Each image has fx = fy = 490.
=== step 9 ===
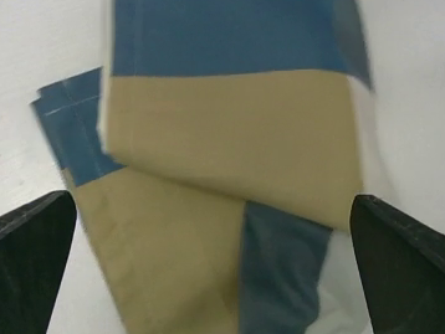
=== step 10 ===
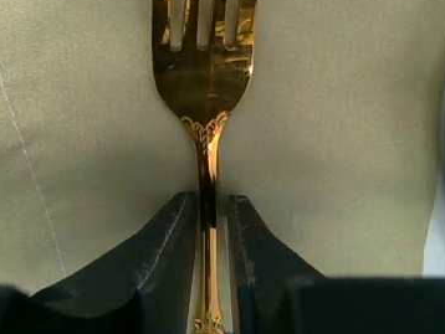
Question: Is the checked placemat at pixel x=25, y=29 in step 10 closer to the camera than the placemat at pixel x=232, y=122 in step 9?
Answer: Yes.

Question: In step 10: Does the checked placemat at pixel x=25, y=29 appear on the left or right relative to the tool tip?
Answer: left

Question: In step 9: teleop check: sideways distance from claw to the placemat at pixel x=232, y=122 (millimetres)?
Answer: right by 7

